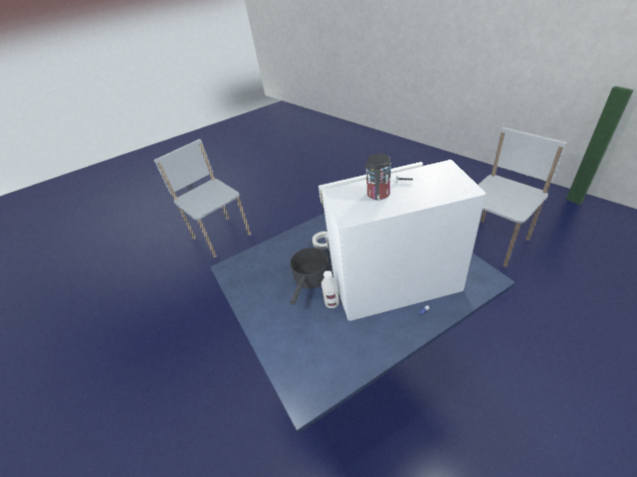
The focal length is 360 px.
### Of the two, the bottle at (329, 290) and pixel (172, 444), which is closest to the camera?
The bottle at (329, 290).

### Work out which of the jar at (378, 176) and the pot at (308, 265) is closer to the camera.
The jar.

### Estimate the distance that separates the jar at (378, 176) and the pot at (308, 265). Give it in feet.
2.3ft.

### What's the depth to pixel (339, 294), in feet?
5.0ft.

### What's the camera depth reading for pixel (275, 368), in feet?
4.4ft.

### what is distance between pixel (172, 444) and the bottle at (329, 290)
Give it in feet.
4.7ft.

